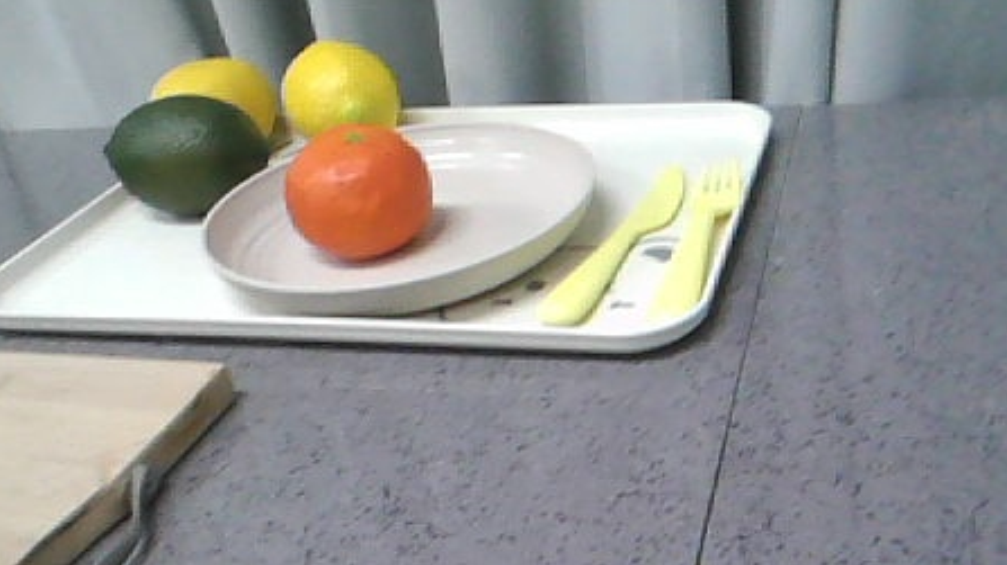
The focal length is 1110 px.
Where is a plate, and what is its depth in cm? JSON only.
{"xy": [510, 183], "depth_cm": 61.6}
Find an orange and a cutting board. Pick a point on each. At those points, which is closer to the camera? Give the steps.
Orange: pixel (359, 183), depth ≈ 52.8 cm
Cutting board: pixel (3, 453), depth ≈ 43.1 cm
Compare the depths: 43.1 < 52.8
Closer to the camera: cutting board
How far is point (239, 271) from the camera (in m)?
0.555
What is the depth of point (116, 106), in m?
0.804
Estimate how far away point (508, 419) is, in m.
0.440
